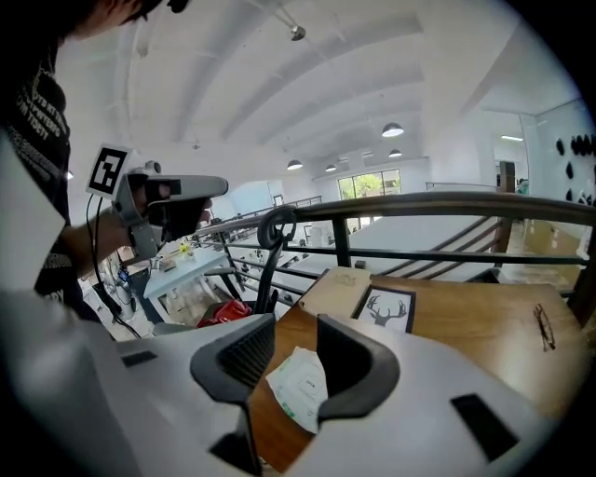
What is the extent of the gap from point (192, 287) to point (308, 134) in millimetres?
5512

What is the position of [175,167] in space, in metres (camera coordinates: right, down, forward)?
(-3.937, -2.430, 3.346)

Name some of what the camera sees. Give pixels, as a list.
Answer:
- pack (301,387)

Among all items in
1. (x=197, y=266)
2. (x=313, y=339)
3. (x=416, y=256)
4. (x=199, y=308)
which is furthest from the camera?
(x=199, y=308)

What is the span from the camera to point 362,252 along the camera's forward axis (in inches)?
22.95

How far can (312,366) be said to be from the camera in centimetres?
22.2

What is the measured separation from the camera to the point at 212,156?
382.6cm

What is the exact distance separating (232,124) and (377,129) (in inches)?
185.61

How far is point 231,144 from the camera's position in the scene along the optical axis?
155.37 inches

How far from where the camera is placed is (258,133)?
3683mm

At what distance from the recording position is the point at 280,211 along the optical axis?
0.48 m

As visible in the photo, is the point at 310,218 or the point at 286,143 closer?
the point at 310,218

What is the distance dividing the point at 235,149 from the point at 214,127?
127.9 cm

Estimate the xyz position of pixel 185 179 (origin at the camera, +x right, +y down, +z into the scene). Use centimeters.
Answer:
(-13.5, -7.7, 13.5)

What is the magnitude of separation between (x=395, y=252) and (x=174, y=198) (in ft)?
2.14

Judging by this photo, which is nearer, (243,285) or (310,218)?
(310,218)

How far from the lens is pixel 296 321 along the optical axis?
15.02 inches

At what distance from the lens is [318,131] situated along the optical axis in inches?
159.54
